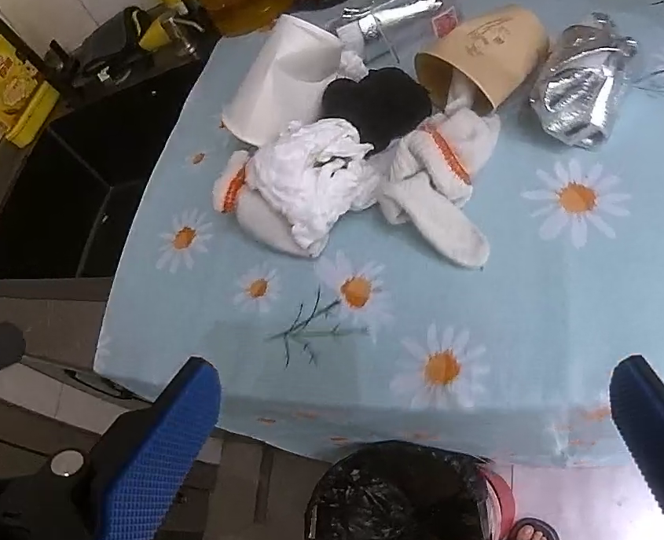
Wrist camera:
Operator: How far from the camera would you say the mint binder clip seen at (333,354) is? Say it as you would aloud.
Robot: not in frame
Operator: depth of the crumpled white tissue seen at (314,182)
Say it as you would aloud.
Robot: twenty-eight centimetres
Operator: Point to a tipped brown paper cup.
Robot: (487,64)
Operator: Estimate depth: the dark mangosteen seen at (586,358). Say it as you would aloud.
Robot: not visible
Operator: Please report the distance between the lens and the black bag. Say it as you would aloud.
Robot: sixty-five centimetres
